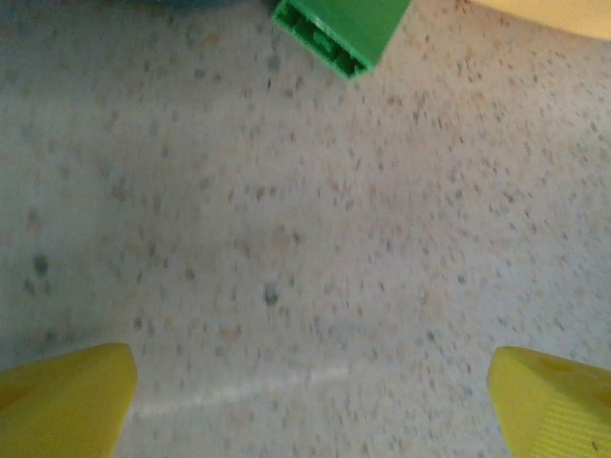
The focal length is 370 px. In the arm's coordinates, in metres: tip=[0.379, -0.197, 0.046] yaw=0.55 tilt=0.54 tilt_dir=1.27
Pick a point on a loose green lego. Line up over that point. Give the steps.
Loose green lego: at (339, 29)
Spot straight below the gripper: (270, 320)
Gap right in the image ≈ 0.015 m
Gap up in the image ≈ 0.087 m
Image right, in the arm's axes = (cos(yaw), sin(yaw)) = (cos(0.55), sin(0.55)) = (0.853, 0.523)
Image up, in the arm's axes = (-sin(yaw), cos(yaw)) = (-0.523, 0.853)
Move = gap right × image right + gap up × image up = 0.015 × (0.853, 0.523) + 0.087 × (-0.523, 0.853) = (-0.033, 0.082) m
Target = tip + move = (0.379, -0.197) + (-0.033, 0.082) = (0.346, -0.115) m
Distance to move = √((-0.033)² + 0.082²) = 0.088 m
Lined up before the move (within 0.02 m)? 0.088 ≥ 0.02, so no
